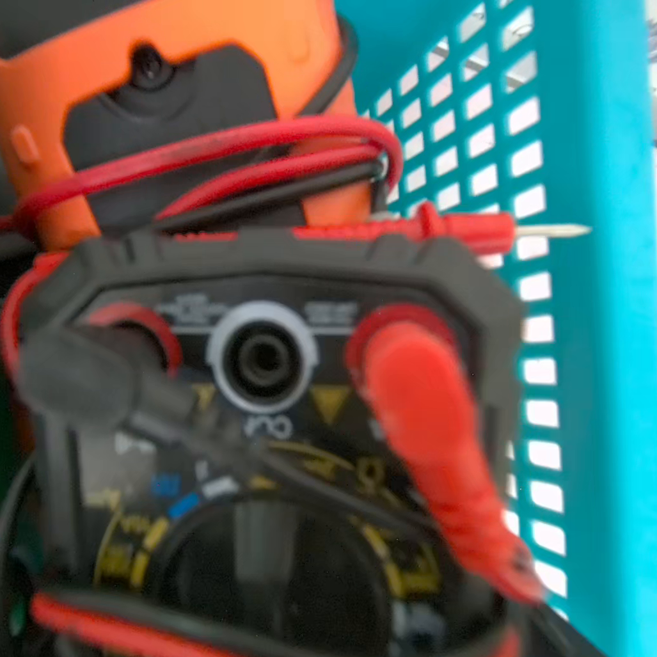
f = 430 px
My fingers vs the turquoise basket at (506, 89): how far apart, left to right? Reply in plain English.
Compared with the fingertips, the turquoise basket at (506, 89) sits off to the side by 6 centimeters to the right.
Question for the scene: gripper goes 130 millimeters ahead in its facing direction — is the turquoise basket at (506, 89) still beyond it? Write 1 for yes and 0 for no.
0
